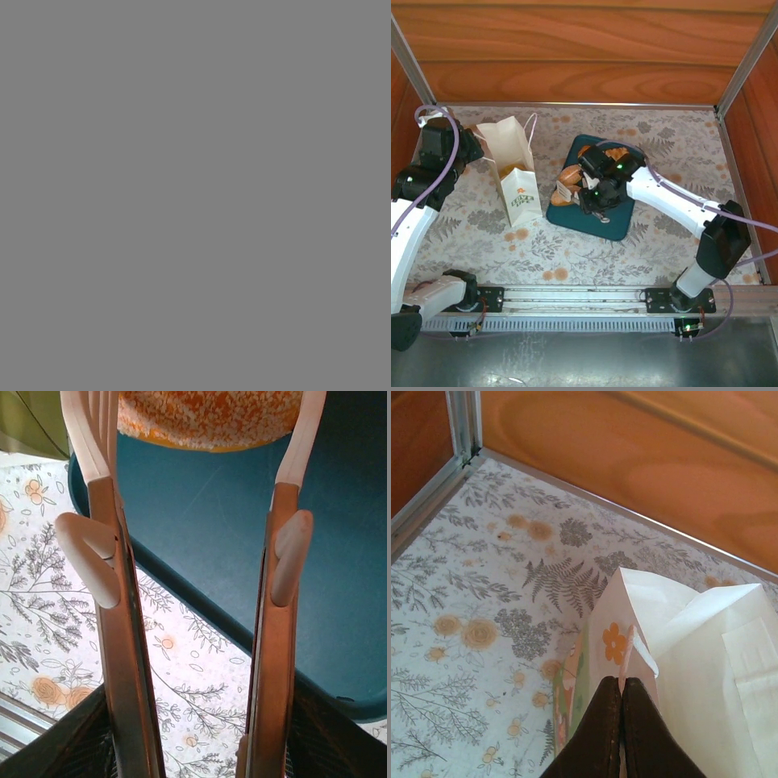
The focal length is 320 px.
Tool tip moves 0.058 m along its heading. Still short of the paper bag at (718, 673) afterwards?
Yes
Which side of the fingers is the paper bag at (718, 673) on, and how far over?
Right 0.079 m
